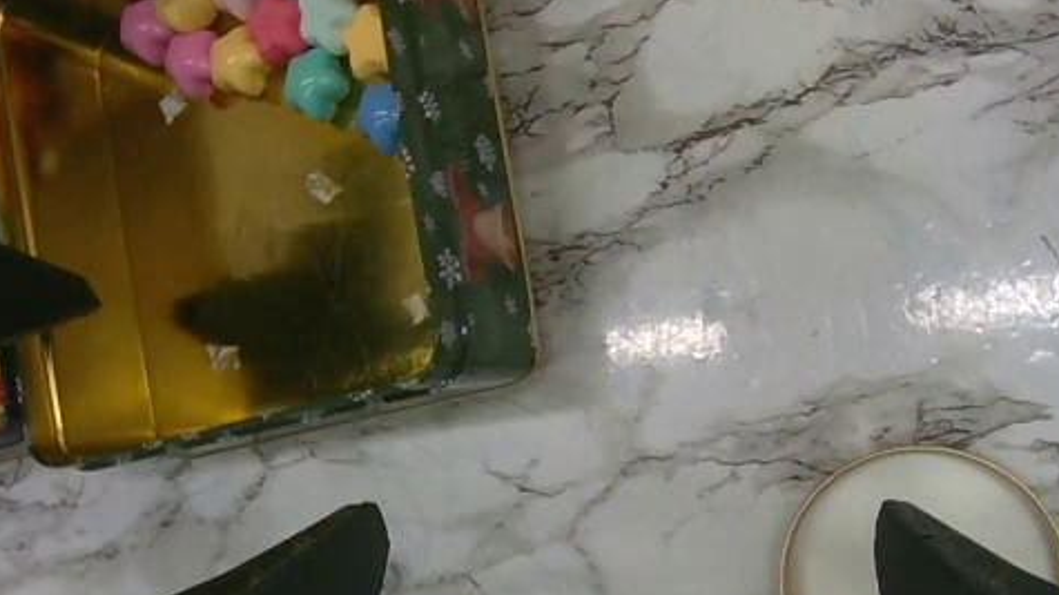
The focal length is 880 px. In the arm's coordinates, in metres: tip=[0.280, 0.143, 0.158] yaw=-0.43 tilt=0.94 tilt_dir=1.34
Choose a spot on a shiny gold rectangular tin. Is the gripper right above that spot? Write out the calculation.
Shiny gold rectangular tin: pixel (148, 203)
Going straight down, the gripper lands at: (755, 485)
Offset right in the image ≈ -0.231 m
Offset up in the image ≈ 0.108 m
Image right, in the arm's axes = (cos(yaw), sin(yaw)) = (cos(-0.43), sin(-0.43)) = (0.909, -0.417)
Image up, in the arm's axes = (-sin(yaw), cos(yaw)) = (0.417, 0.909)
Move = offset right × image right + offset up × image up = -0.231 × (0.909, -0.417) + 0.108 × (0.417, 0.909) = (-0.165, 0.194) m
New position = tip + move = (0.280, 0.143) + (-0.165, 0.194) = (0.115, 0.337) m
Length of the move = √((-0.165)² + 0.194²) = 0.255 m
Lined up (within 0.02 m)? 0.255 ≥ 0.02, so no
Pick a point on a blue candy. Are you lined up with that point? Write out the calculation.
Blue candy: pixel (380, 139)
Going straight down, the gripper lands at: (755, 485)
Offset right in the image ≈ -0.116 m
Offset up in the image ≈ 0.114 m
Image right, in the arm's axes = (cos(yaw), sin(yaw)) = (cos(-0.43), sin(-0.43)) = (0.909, -0.417)
Image up, in the arm's axes = (-sin(yaw), cos(yaw)) = (0.417, 0.909)
Move = offset right × image right + offset up × image up = -0.116 × (0.909, -0.417) + 0.114 × (0.417, 0.909) = (-0.058, 0.152) m
New position = tip + move = (0.280, 0.143) + (-0.058, 0.152) = (0.222, 0.295) m
Length of the move = √((-0.058)² + 0.152²) = 0.163 m
Lined up (within 0.02 m)? 0.163 ≥ 0.02, so no
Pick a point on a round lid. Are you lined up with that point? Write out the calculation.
Round lid: pixel (979, 500)
Going straight down, the gripper lands at: (755, 485)
Offset right in the image ≈ 0.069 m
Offset up in the image ≈ -0.005 m
Image right, in the arm's axes = (cos(yaw), sin(yaw)) = (cos(-0.43), sin(-0.43)) = (0.909, -0.417)
Image up, in the arm's axes = (-sin(yaw), cos(yaw)) = (0.417, 0.909)
Move = offset right × image right + offset up × image up = 0.069 × (0.909, -0.417) + (-0.005) × (0.417, 0.909) = (0.061, -0.033) m
New position = tip + move = (0.280, 0.143) + (0.061, -0.033) = (0.341, 0.110) m
Length of the move = √(0.061² + (-0.033)²) = 0.069 m
Lined up (within 0.02 m)? 0.069 ≥ 0.02, so no
